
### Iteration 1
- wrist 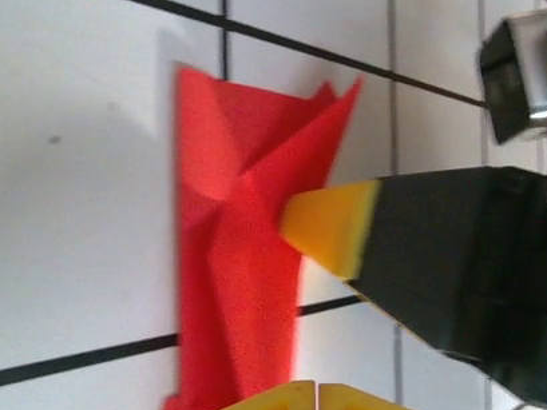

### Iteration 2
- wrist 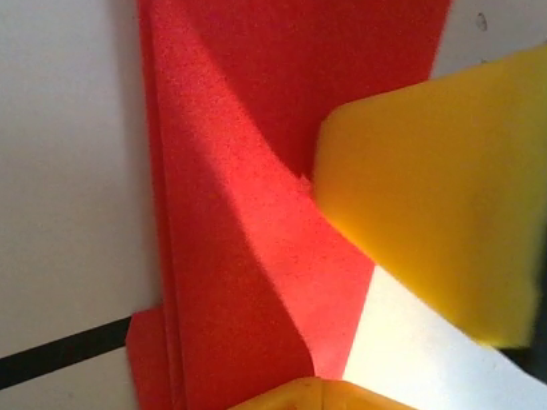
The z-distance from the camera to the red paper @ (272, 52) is 8 centimetres.
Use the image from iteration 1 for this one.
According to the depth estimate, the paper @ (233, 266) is 17 centimetres from the camera.
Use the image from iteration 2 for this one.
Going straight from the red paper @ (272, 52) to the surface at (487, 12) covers 6 centimetres.
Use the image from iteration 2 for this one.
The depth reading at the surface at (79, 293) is 7 centimetres.
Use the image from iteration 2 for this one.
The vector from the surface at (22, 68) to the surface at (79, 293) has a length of 3 centimetres.
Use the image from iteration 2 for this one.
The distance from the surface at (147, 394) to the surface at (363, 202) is 4 centimetres.
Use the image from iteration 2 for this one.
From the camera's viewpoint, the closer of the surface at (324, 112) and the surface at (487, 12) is the surface at (324, 112).
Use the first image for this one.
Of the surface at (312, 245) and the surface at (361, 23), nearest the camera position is the surface at (312, 245).
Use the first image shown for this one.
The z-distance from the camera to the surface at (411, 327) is 16 centimetres.
